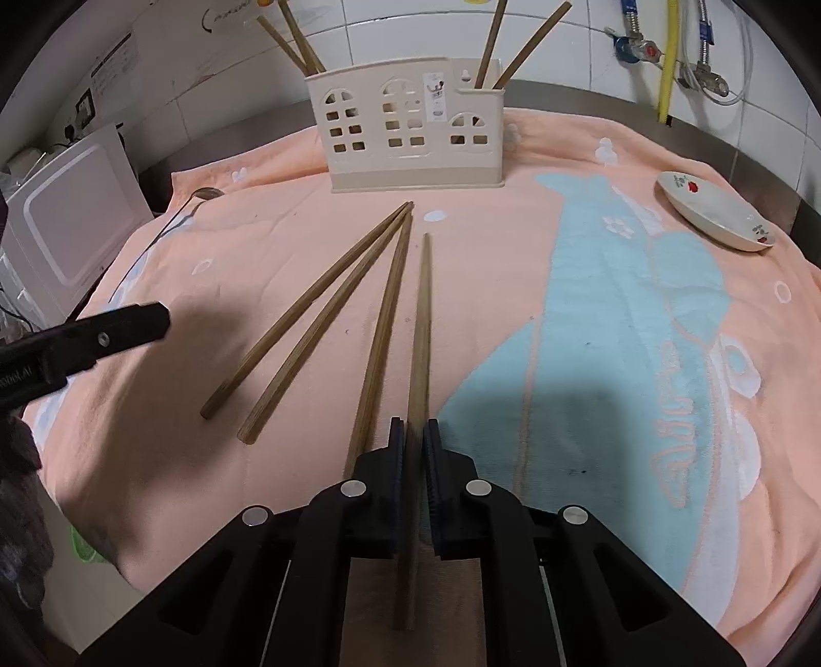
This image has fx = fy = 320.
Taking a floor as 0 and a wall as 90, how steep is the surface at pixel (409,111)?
Around 89°
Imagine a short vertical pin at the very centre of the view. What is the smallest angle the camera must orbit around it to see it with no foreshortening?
Around 47°
